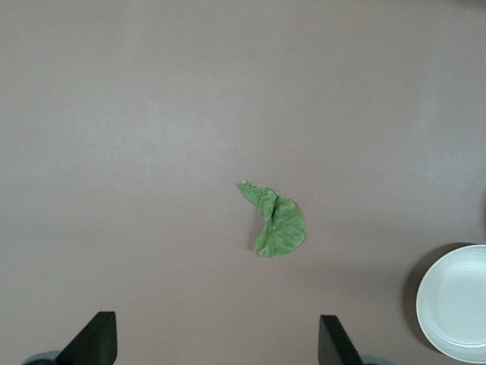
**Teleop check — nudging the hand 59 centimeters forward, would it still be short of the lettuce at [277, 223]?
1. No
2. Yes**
1

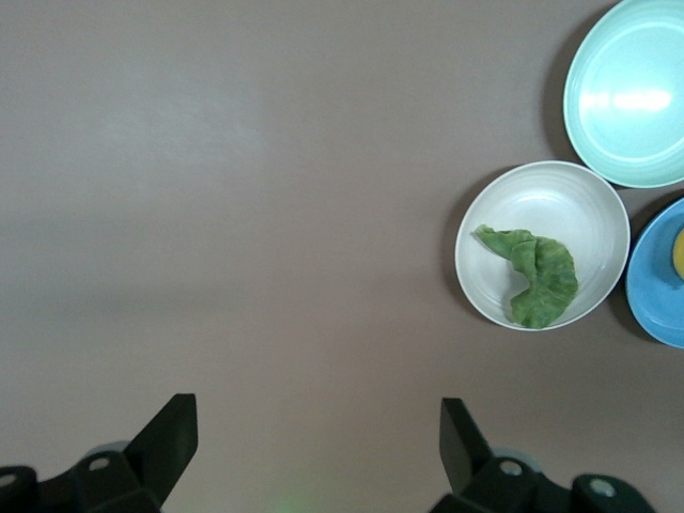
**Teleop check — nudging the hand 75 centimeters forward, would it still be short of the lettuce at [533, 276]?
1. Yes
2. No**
2

